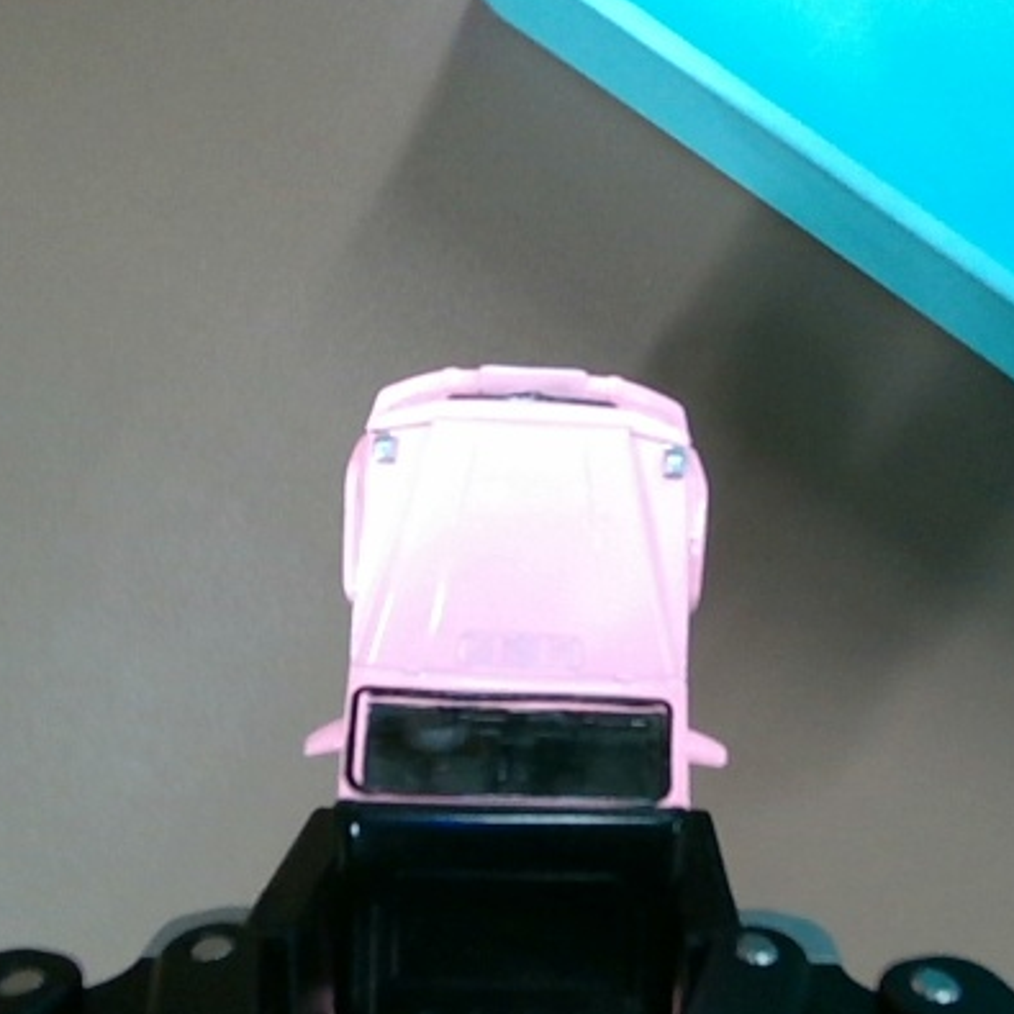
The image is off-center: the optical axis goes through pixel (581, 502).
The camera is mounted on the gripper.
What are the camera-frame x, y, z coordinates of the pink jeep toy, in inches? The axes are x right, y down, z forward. (-0.3, 0.0, 5.2)
